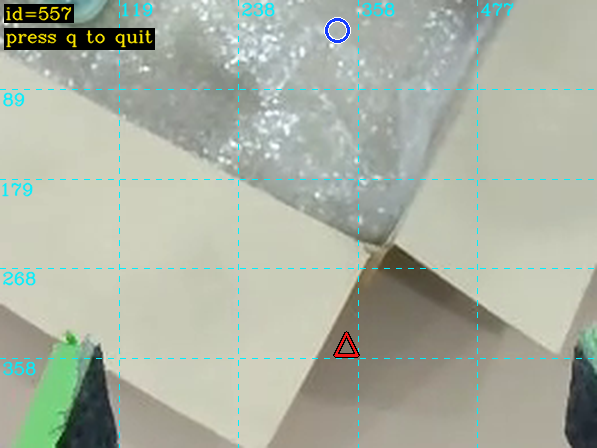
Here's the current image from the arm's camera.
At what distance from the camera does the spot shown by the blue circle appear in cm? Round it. 53 cm
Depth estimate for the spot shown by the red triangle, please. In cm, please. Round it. 49 cm
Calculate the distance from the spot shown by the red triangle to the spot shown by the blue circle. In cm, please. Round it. 20 cm
